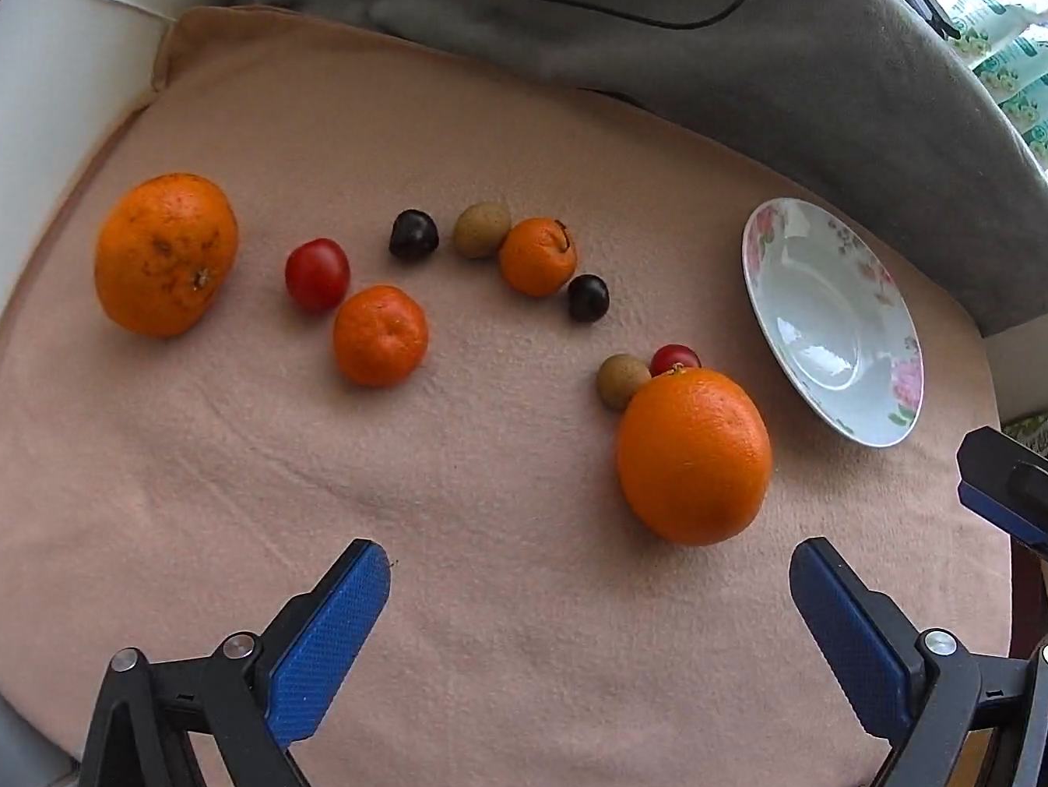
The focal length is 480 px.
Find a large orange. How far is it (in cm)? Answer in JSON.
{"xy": [694, 457], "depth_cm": 17.5}
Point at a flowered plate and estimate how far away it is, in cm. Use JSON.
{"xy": [832, 312], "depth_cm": 31.2}
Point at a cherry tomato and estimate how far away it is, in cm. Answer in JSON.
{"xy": [318, 270], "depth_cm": 17.3}
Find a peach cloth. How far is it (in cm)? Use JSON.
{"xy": [568, 696], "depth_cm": 17.6}
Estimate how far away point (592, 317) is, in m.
0.230
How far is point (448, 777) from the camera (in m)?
0.146
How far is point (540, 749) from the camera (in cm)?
16.3
